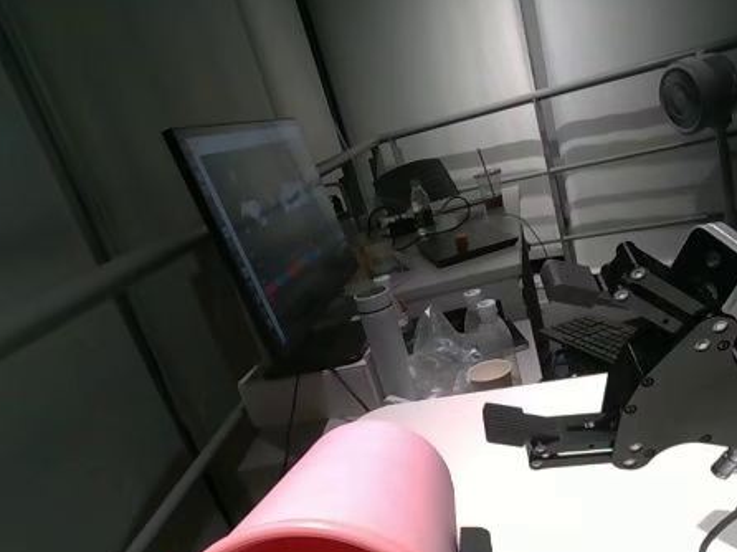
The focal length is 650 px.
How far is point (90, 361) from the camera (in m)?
1.136
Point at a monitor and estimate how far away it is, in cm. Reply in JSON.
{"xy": [252, 179], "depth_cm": 109.8}
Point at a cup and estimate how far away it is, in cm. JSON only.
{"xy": [359, 523], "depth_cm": 13.1}
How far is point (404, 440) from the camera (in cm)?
19.1
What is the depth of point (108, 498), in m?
1.119
